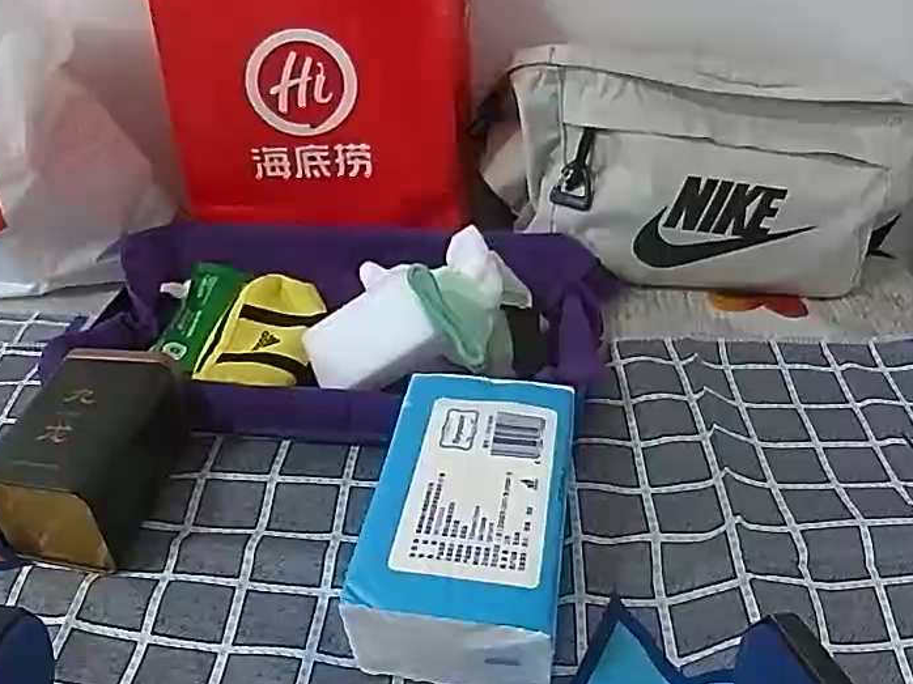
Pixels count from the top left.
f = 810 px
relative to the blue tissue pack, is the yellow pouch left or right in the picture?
left
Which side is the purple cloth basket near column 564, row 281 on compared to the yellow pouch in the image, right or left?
right
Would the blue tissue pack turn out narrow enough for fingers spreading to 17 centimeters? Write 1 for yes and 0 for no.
1
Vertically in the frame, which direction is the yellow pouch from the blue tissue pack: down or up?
up
